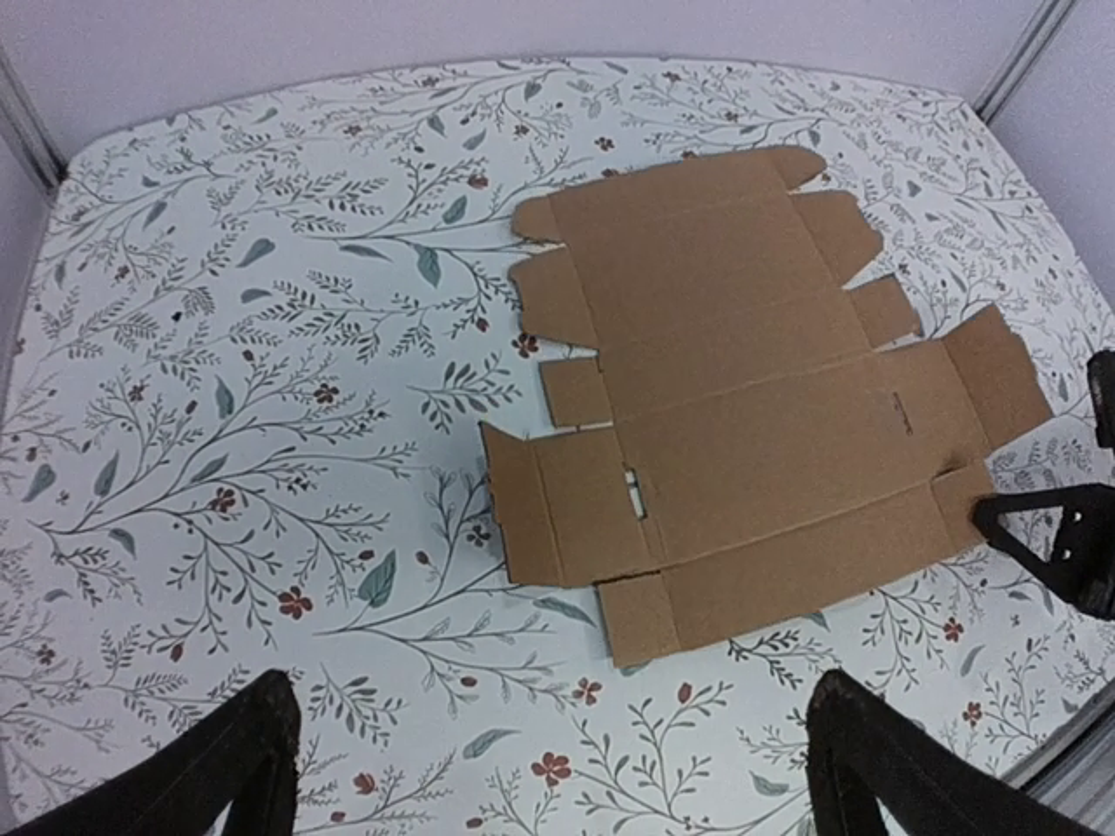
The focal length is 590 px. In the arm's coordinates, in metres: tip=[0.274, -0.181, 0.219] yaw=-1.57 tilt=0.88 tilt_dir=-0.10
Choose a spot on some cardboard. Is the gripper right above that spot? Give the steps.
Cardboard: at (804, 460)
Spot straight below the gripper: (502, 685)
Error right in the image ~ 0.171 m
Error up in the image ~ 0.122 m
Image right, in the arm's axes = (cos(yaw), sin(yaw)) = (cos(-1.57), sin(-1.57)) = (0.001, -1.000)
Image up, in the arm's axes = (-sin(yaw), cos(yaw)) = (1.000, 0.001)
Move = error right * image right + error up * image up = 0.171 * (0.001, -1.000) + 0.122 * (1.000, 0.001) = (0.122, -0.171) m
New position = tip + move = (0.274, -0.181) + (0.122, -0.171) = (0.396, -0.352) m
Length of the move = sqrt(0.122**2 + (-0.171)**2) = 0.210 m
Lined up (within 0.02 m)? 0.210 >= 0.02, so no
